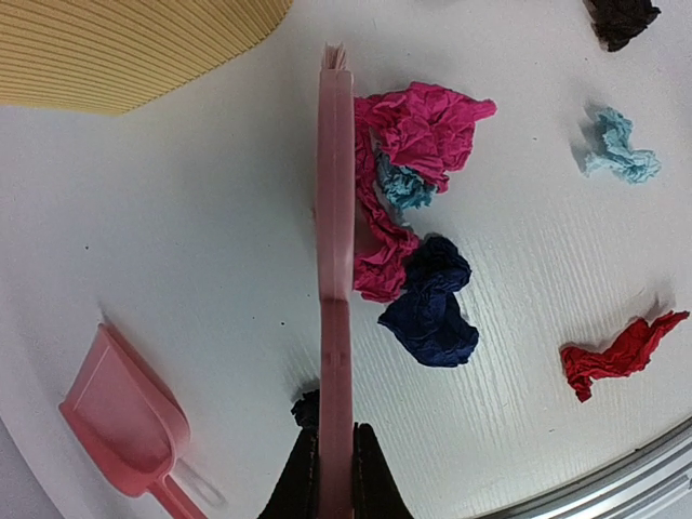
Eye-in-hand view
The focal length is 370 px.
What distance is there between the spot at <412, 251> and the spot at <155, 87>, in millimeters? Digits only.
196
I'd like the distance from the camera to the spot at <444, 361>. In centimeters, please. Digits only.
19.9
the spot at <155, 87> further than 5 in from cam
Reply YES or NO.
YES
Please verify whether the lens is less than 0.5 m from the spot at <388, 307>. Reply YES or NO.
YES
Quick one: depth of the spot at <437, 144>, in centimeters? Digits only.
18.2
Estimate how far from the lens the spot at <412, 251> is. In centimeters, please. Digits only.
20.5
